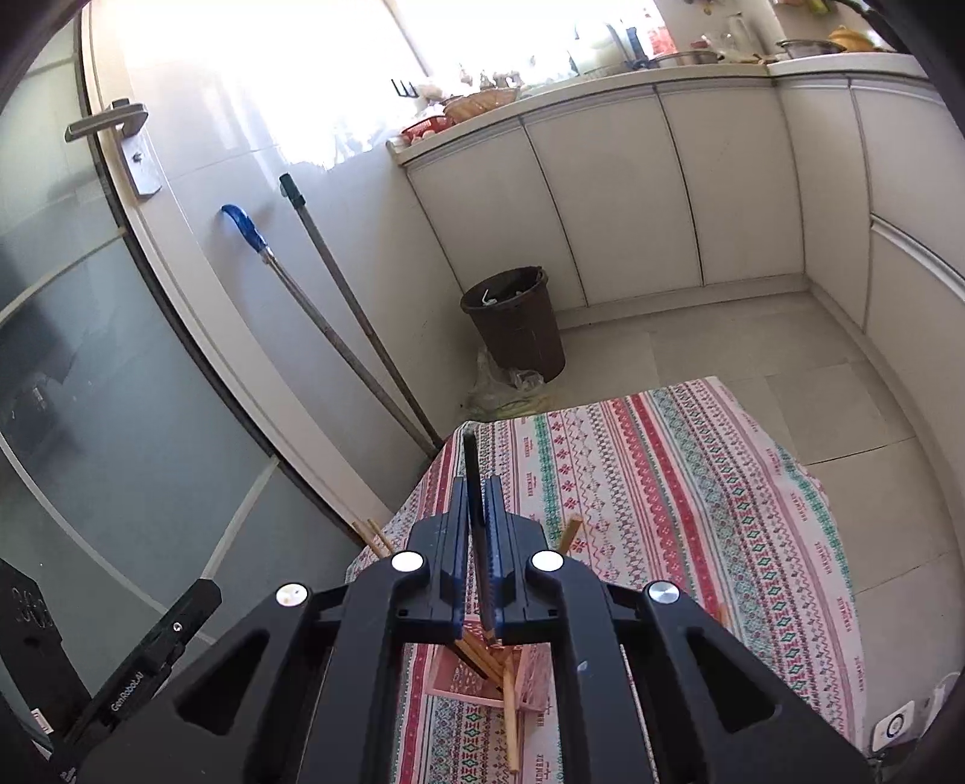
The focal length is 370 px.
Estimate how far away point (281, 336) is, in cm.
57.3
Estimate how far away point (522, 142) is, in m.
0.866
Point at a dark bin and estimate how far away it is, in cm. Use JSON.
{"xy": [517, 327], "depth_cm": 97.5}
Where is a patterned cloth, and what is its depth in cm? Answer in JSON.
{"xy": [681, 491], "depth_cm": 36.9}
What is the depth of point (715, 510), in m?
0.330
